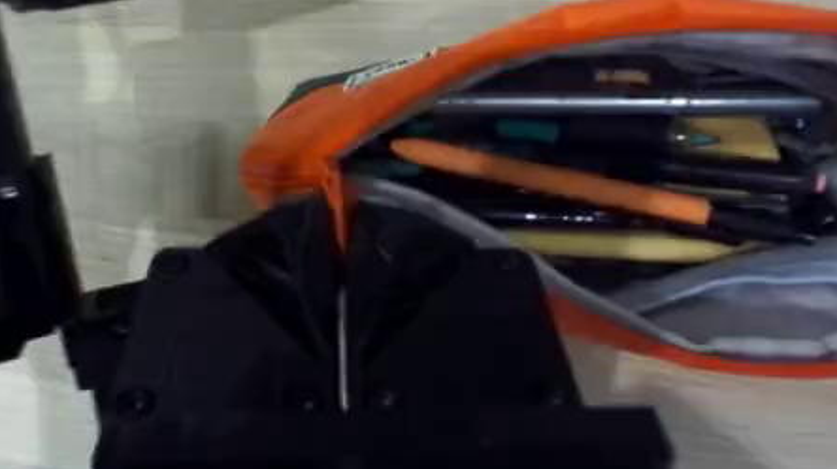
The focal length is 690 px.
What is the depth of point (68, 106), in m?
0.351
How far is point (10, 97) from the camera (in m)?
0.176
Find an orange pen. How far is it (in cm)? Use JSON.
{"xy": [555, 181], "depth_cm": 24.8}
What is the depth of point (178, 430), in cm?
10.3
